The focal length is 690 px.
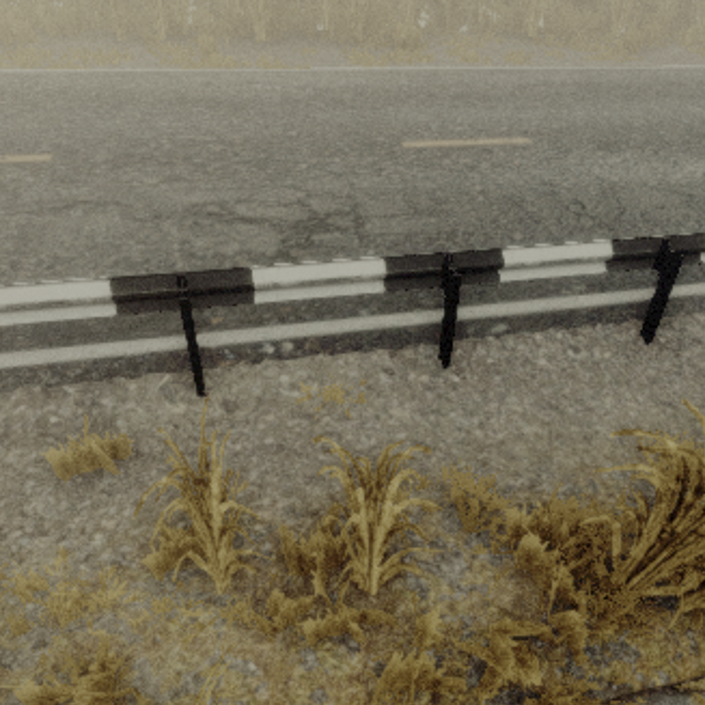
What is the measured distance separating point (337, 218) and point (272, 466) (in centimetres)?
345

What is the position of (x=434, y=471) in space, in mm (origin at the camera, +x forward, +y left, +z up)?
(4959, -618, -893)

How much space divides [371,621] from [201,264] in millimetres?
4069

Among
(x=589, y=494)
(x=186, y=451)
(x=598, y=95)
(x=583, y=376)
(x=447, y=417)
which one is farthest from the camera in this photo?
(x=598, y=95)

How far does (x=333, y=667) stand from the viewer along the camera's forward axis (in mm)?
3723

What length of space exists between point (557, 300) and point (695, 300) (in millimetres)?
1456

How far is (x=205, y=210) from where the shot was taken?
7653 mm

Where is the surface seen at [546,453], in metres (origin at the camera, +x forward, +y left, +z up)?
(5.11, -1.50, -0.79)

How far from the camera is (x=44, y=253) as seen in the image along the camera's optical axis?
6.90 meters

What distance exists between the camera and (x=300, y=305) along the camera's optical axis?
6.39 metres

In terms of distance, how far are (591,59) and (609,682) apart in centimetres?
1312

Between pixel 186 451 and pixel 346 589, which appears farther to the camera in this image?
pixel 186 451

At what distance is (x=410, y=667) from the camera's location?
3.44m

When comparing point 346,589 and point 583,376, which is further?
point 583,376

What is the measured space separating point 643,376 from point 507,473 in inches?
73.0

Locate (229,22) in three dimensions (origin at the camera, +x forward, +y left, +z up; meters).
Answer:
(13.99, 2.13, 5.87)

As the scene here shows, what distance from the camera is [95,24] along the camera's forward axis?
14.4 meters

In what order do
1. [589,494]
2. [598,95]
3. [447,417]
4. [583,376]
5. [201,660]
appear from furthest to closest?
1. [598,95]
2. [583,376]
3. [447,417]
4. [589,494]
5. [201,660]

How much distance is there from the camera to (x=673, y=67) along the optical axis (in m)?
13.2

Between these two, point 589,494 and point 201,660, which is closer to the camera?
point 201,660

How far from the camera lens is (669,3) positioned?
15.8m

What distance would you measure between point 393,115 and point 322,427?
6206 mm

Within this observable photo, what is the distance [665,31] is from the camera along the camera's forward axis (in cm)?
1521
